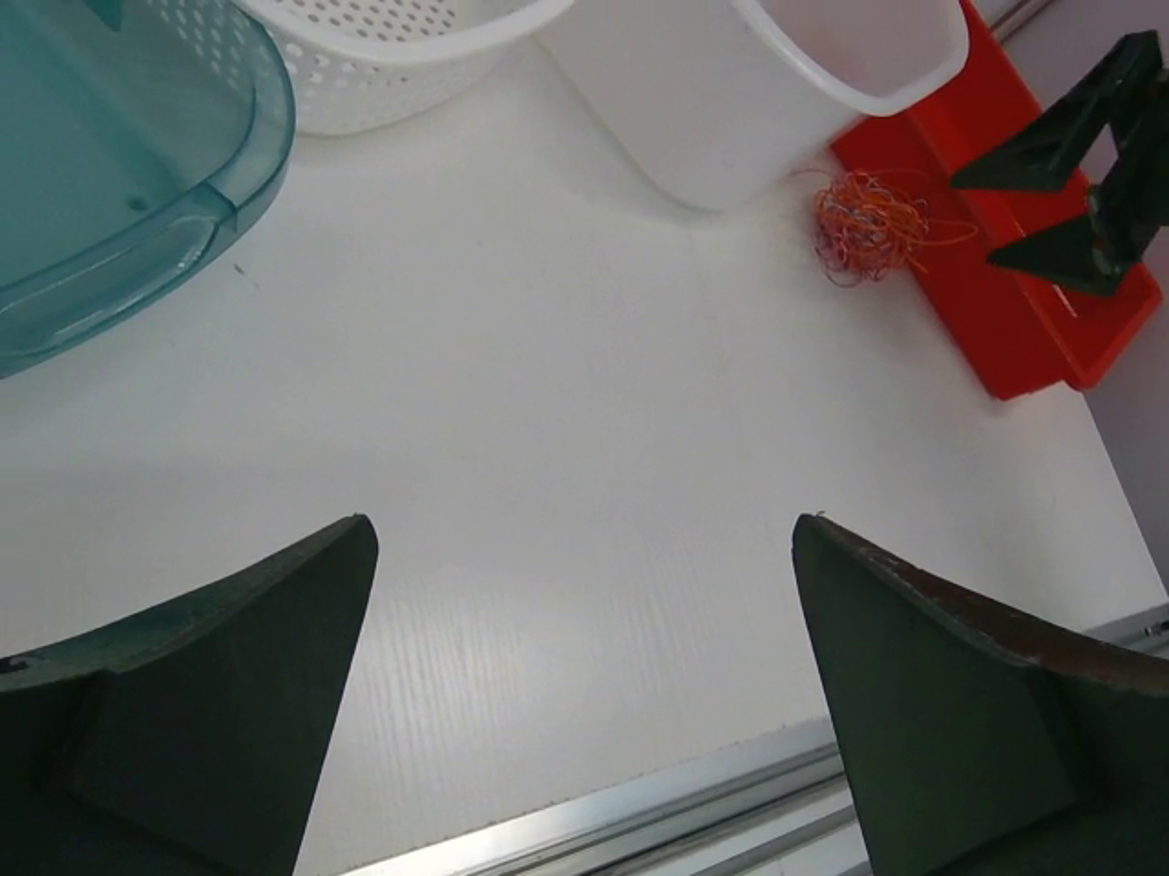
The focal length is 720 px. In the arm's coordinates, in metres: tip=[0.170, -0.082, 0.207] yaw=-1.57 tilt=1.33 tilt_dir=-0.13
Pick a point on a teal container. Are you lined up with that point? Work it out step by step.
Teal container: at (148, 114)
Spot straight below the gripper: (336, 658)
Error right in the picture ≈ -0.123 m
Error up in the picture ≈ 0.246 m
Picture right, in the arm's axes = (cos(yaw), sin(yaw)) = (cos(-1.57), sin(-1.57)) = (0.001, -1.000)
Picture up, in the arm's axes = (-sin(yaw), cos(yaw)) = (1.000, 0.001)
Move = error right × picture right + error up × picture up = -0.123 × (0.001, -1.000) + 0.246 × (1.000, 0.001) = (0.246, 0.123) m
Goal = tip + move = (0.170, -0.082) + (0.246, 0.123) = (0.416, 0.041) m
Distance to move = √(0.246² + 0.123²) = 0.275 m
Lined up (within 0.02 m)? 0.275 ≥ 0.02, so no
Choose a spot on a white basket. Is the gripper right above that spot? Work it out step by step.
White basket: at (371, 62)
Spot straight below the gripper: (336, 658)
Error right in the picture ≈ -0.037 m, after correcting for the viewing angle (in raw pixels, the point is right of the landing spot)
Error up in the picture ≈ 0.243 m
Picture right, in the arm's axes = (cos(yaw), sin(yaw)) = (cos(-1.57), sin(-1.57)) = (0.001, -1.000)
Picture up, in the arm's axes = (-sin(yaw), cos(yaw)) = (1.000, 0.001)
Move = error right × picture right + error up × picture up = -0.037 × (0.001, -1.000) + 0.243 × (1.000, 0.001) = (0.243, 0.037) m
Goal = tip + move = (0.170, -0.082) + (0.243, 0.037) = (0.413, -0.045) m
Distance to move = √(0.243² + 0.037²) = 0.246 m
Lined up (within 0.02 m)? 0.246 ≥ 0.02, so no
